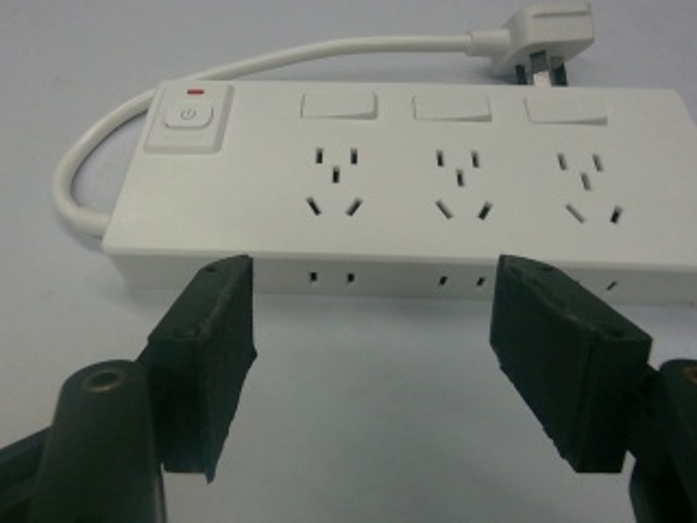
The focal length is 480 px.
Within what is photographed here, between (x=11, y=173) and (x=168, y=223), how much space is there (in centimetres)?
10.1

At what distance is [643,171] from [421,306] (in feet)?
0.30

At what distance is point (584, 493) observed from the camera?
5.45 inches

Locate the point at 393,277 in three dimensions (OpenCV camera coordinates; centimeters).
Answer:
(1.5, 0.6, 16.2)

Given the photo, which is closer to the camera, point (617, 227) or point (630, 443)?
point (630, 443)

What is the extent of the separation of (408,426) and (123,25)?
0.854ft

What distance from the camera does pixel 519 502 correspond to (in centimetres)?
13.7

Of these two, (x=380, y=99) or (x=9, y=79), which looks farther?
(x=9, y=79)

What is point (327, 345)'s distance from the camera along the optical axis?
6.36 inches

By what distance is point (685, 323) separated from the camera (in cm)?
16.8

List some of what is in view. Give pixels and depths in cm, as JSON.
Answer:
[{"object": "plug", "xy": [536, 35], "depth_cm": 20.0}, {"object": "power strip", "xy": [436, 184], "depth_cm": 16.8}]

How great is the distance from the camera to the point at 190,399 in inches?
2.75

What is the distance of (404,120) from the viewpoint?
0.18m

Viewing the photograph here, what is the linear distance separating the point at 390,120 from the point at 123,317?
0.12m

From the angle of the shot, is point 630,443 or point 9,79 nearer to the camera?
point 630,443

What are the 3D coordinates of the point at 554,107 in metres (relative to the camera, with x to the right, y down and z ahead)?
(0.080, -0.060, 0.188)

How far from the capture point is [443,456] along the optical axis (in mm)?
143

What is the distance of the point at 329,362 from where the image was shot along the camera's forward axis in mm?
158
